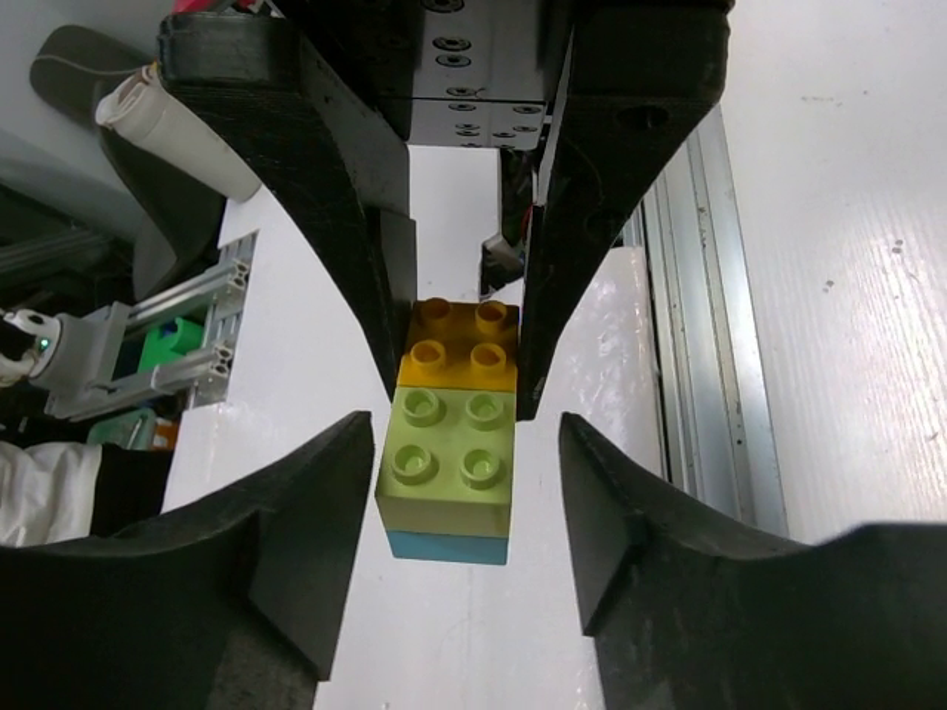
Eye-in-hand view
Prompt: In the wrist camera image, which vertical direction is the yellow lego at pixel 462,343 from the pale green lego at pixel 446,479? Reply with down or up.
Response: Up

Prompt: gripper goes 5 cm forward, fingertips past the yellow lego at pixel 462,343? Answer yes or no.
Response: Yes

